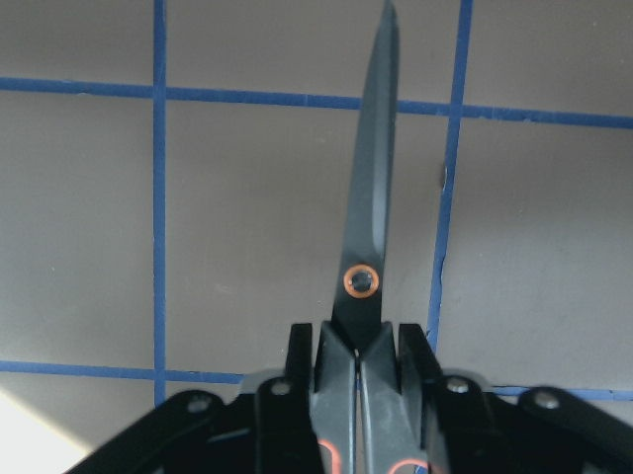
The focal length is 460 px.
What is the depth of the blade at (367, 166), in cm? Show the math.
Real size ≈ 9.5 cm
Opposite edges: (354, 348), (378, 29)
Size in pixels = √((378 - 354)² + (348 - 29)²) = 320 px
Depth = focal length × real size / size in pixels = 460 × 9.5 / 320 = 13.7 cm
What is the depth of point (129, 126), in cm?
37.3
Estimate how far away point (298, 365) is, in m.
0.123
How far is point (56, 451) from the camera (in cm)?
42.1
